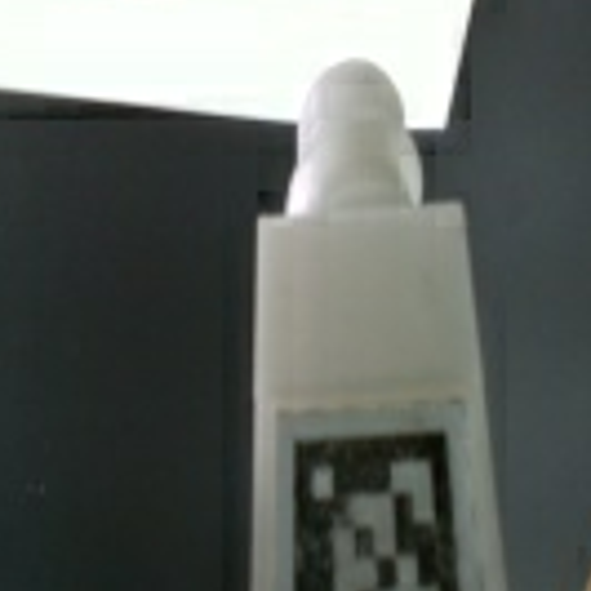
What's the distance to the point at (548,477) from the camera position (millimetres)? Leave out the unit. 332
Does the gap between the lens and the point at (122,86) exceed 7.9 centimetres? Yes.
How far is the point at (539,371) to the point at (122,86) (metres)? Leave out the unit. 0.191
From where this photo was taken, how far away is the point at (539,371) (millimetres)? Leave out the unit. 298
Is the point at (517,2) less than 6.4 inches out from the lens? No.
